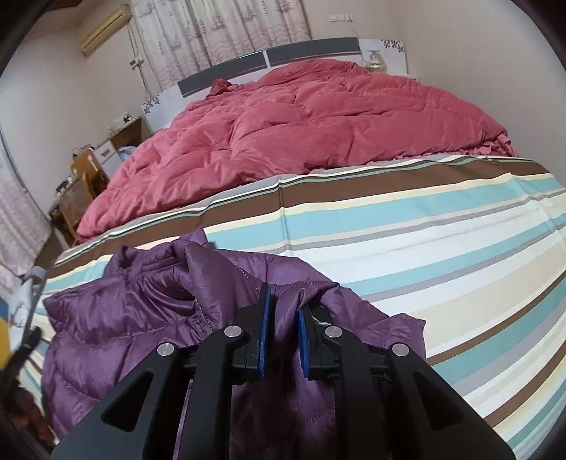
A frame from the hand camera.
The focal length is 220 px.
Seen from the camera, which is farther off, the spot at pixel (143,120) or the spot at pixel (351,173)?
the spot at pixel (143,120)
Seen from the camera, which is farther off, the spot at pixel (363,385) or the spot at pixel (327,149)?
the spot at pixel (327,149)
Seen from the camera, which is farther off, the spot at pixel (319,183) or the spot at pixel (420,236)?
the spot at pixel (319,183)
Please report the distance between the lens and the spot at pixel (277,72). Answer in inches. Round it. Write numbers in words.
fifty-four inches
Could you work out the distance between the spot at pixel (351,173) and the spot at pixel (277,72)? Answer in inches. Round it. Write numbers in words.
sixty-four inches
